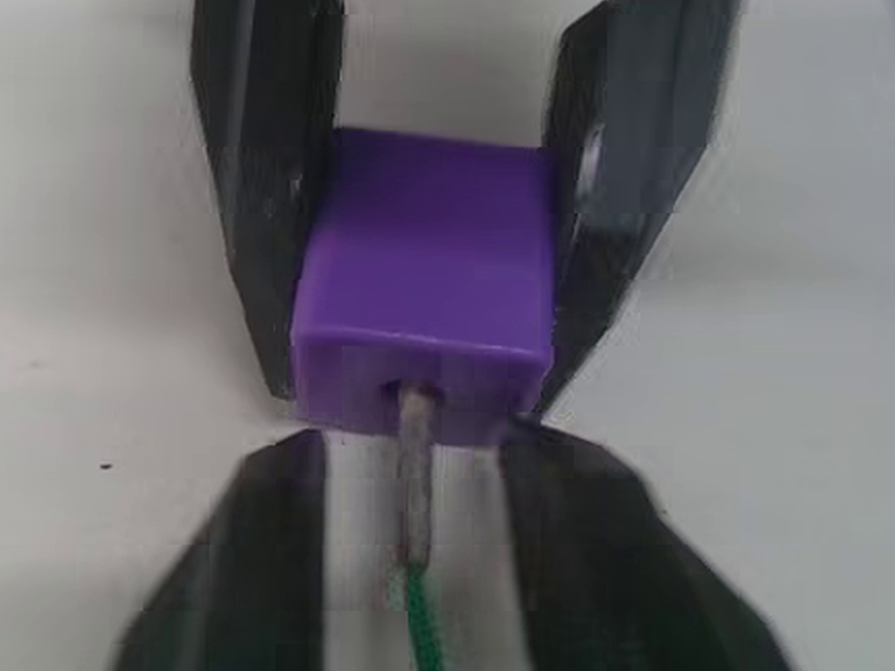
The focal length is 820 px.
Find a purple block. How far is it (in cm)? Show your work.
Location: (427, 276)
Edges: (302, 274), (549, 303)
Apparent size = √((549 − 302)² + (303 − 274)²) = 249 px
Physical size ≈ 2.7 cm
Distance = focal length × physical size / apparent size = 820 × 2.7 / 249 = 8.9 cm
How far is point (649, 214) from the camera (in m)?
0.09
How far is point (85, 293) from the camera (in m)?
0.12
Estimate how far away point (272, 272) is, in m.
0.09
